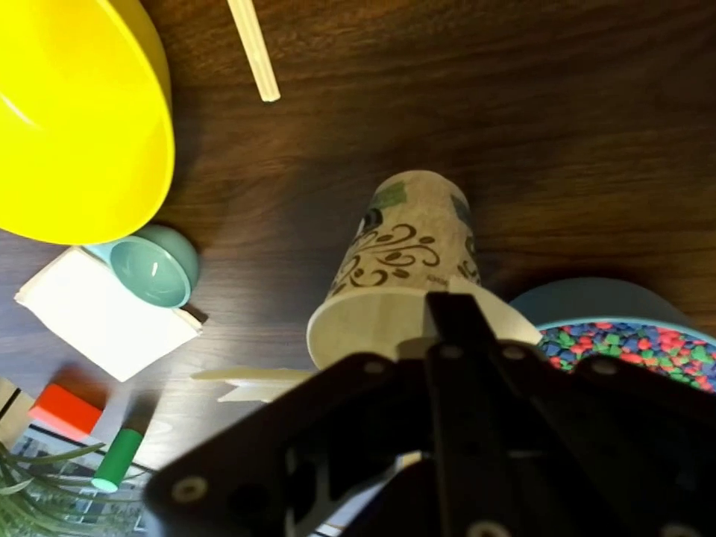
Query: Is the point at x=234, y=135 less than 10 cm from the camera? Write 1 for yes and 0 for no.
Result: 0
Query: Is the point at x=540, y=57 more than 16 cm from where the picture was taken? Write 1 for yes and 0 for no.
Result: 1
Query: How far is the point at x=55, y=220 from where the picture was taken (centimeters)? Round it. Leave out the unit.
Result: 32
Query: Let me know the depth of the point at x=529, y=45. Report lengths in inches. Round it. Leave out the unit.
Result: 10
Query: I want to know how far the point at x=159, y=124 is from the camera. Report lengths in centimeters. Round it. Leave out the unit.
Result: 32
